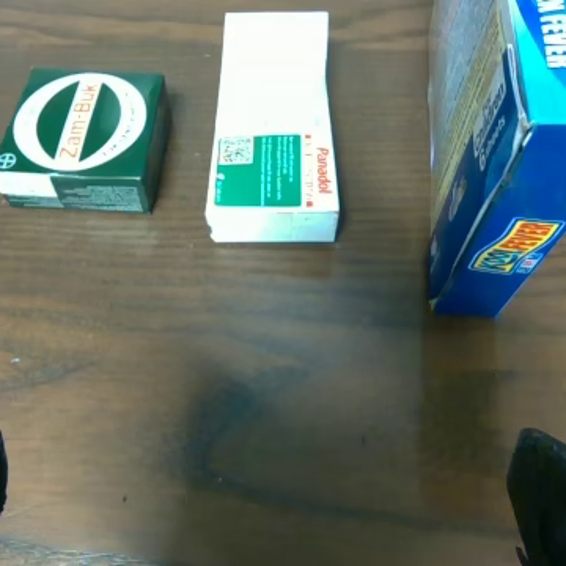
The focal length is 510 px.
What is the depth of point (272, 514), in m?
0.167
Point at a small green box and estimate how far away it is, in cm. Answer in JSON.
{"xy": [80, 140], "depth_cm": 21.1}
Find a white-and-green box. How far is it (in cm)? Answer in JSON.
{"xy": [272, 129], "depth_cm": 21.0}
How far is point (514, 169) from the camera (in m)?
0.126
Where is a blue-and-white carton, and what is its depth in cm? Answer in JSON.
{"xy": [530, 150], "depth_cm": 12.0}
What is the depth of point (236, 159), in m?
0.204
